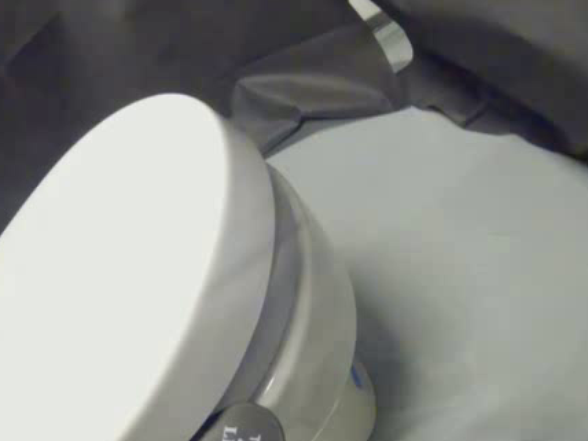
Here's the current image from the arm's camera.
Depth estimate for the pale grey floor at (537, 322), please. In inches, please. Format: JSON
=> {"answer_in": 18.7}
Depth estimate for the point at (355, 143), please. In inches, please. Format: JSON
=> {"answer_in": 33.4}
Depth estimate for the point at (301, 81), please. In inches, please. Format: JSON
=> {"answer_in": 37.9}
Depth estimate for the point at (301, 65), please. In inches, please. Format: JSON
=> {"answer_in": 37.4}
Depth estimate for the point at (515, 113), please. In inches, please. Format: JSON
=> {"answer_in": 25.9}
